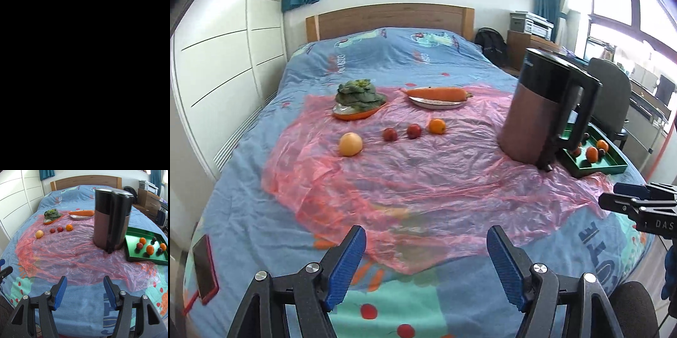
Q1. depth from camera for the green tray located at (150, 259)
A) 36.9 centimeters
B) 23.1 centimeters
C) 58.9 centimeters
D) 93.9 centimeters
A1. B

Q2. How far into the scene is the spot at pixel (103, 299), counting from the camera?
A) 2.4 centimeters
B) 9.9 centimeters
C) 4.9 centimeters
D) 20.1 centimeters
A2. D

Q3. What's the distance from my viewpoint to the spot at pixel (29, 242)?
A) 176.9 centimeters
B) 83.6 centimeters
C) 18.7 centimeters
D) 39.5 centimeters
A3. D

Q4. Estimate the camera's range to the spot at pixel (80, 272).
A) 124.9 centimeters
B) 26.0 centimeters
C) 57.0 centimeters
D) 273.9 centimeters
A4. B

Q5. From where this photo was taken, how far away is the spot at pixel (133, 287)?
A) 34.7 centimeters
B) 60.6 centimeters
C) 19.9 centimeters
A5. C

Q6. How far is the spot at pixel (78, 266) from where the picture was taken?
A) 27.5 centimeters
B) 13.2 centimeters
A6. A

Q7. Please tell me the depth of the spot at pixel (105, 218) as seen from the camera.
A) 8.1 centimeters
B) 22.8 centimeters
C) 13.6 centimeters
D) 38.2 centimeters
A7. B

